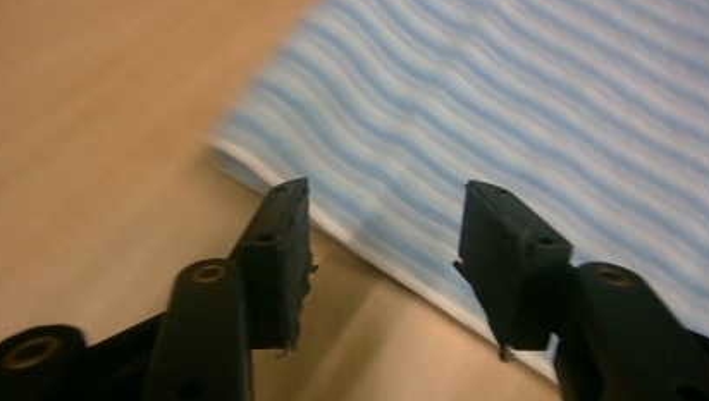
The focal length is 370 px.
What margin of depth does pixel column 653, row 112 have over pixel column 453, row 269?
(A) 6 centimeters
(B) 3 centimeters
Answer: B
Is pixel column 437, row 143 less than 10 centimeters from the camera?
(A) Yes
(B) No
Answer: B
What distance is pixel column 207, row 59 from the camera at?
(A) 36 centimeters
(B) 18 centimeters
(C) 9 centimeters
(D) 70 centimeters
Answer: B
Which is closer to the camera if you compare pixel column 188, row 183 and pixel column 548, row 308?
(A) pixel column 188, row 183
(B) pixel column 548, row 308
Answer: B
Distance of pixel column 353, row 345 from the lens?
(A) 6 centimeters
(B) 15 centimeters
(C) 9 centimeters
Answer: B
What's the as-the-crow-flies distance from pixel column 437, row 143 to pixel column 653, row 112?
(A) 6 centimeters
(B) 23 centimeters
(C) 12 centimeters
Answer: C
